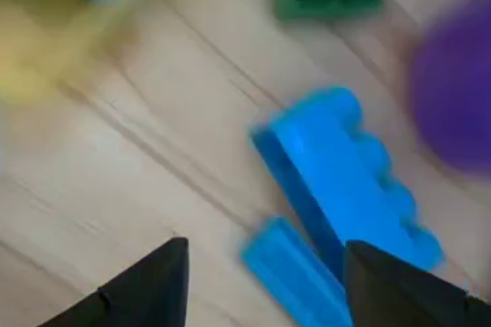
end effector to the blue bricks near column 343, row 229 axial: 11.3 cm.
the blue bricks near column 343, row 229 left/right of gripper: Right.
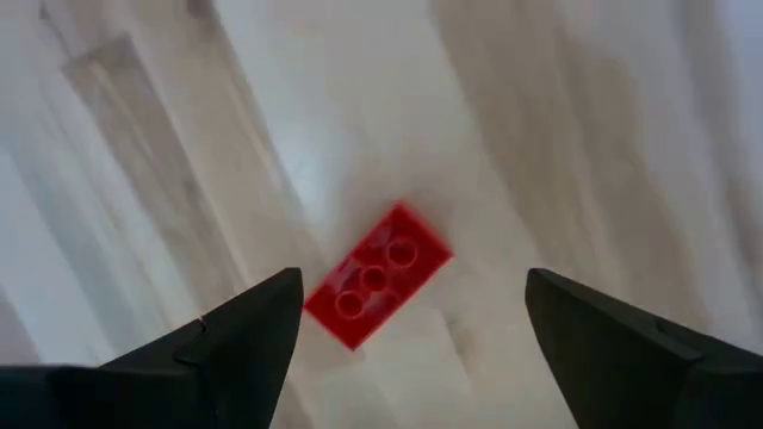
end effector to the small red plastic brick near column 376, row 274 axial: 5.1 cm.
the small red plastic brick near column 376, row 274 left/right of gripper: Left.
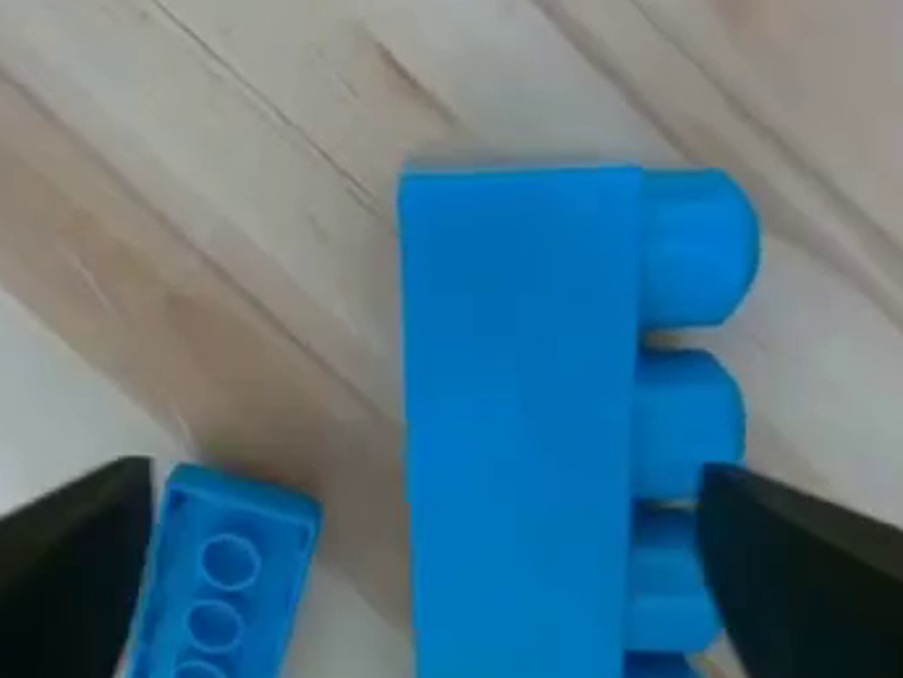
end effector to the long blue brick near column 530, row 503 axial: 3.1 cm.
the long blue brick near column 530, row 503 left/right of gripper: Right.
